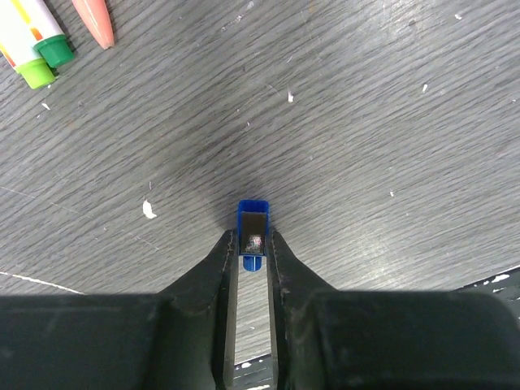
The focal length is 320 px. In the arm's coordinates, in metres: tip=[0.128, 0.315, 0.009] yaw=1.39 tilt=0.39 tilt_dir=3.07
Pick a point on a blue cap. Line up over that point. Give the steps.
Blue cap: pixel (252, 262)
Going straight down, the gripper lands at: (251, 236)
Offset right in the image ≈ 0.001 m
Offset up in the image ≈ -0.008 m
Image right, in the arm's axes = (cos(yaw), sin(yaw)) = (cos(1.39), sin(1.39)) = (0.180, 0.984)
Image up, in the arm's axes = (-sin(yaw), cos(yaw)) = (-0.984, 0.180)
Move = offset right * image right + offset up * image up = 0.001 * (0.180, 0.984) + (-0.008) * (-0.984, 0.180) = (0.008, 0.000) m
Target = tip + move = (0.128, 0.315) + (0.008, 0.000) = (0.136, 0.315) m
Length of the move = sqrt(0.008^2 + 0.000^2) = 0.008 m
Lined up before moving (within 0.02 m)? 0.008 < 0.02, so yes
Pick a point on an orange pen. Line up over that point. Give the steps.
Orange pen: pixel (100, 22)
Going straight down, the gripper lands at: (251, 236)
Offset right in the image ≈ -0.047 m
Offset up in the image ≈ 0.089 m
Image right, in the arm's axes = (cos(yaw), sin(yaw)) = (cos(1.39), sin(1.39)) = (0.180, 0.984)
Image up, in the arm's axes = (-sin(yaw), cos(yaw)) = (-0.984, 0.180)
Move = offset right * image right + offset up * image up = -0.047 * (0.180, 0.984) + 0.089 * (-0.984, 0.180) = (-0.096, -0.030) m
Target = tip + move = (0.128, 0.315) + (-0.096, -0.030) = (0.032, 0.285) m
Length of the move = sqrt((-0.096)^2 + (-0.030)^2) = 0.101 m
Lined up before moving (within 0.02 m)? 0.101 >= 0.02, so no
